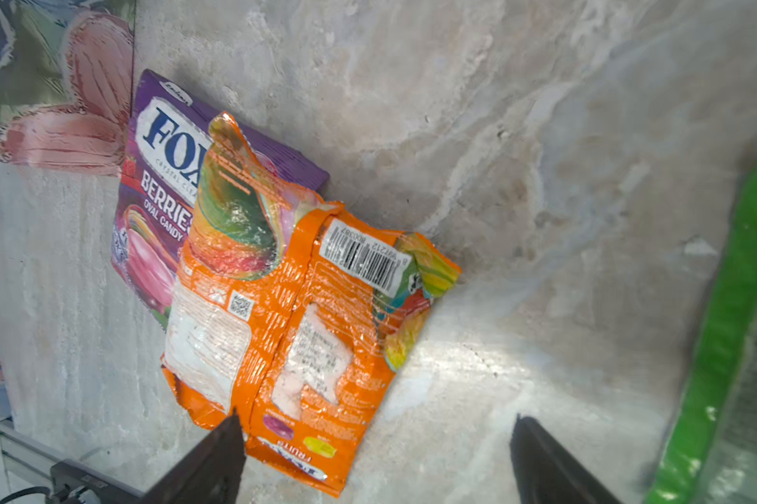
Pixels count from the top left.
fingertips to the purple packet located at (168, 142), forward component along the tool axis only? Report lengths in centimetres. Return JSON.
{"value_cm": 12.8}

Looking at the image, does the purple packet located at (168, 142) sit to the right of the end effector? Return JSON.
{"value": false}

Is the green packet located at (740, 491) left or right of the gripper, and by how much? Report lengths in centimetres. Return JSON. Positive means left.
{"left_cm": -11.9}

